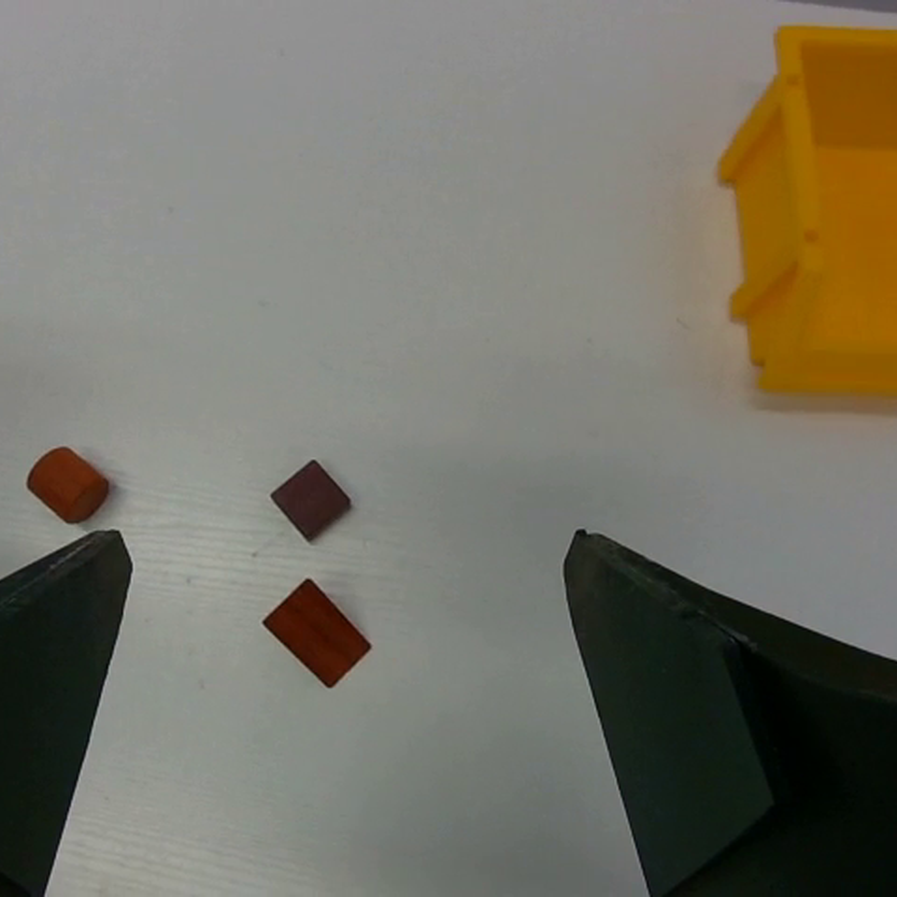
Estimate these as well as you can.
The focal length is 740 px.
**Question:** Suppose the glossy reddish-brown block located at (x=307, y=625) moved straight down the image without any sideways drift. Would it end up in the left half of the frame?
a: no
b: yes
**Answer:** b: yes

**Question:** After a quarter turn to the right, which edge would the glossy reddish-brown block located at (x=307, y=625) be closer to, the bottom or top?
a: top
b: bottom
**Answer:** a: top

